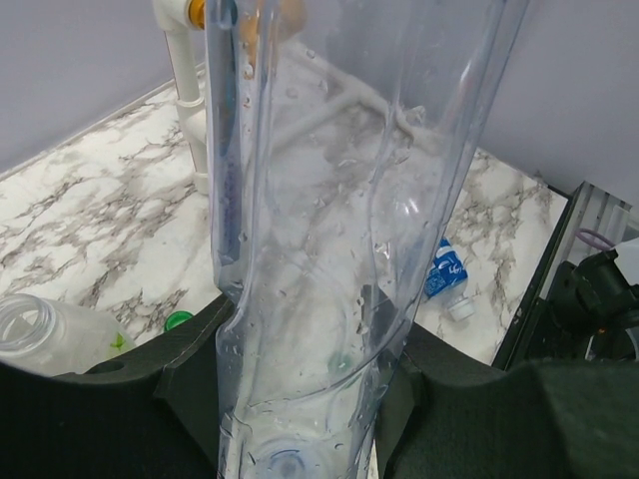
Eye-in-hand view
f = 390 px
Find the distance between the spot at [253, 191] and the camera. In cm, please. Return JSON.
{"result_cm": 7.7}
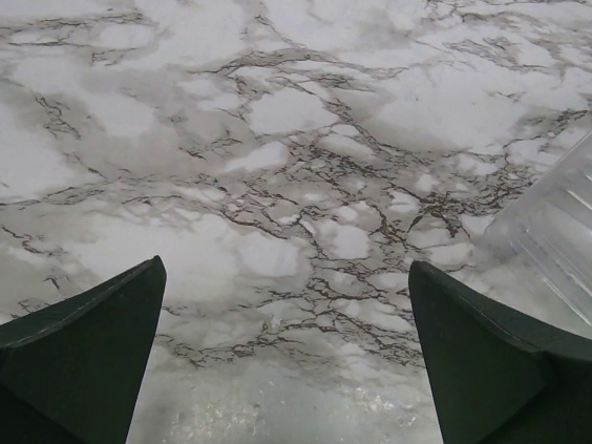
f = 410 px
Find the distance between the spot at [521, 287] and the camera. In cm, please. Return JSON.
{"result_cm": 22.7}
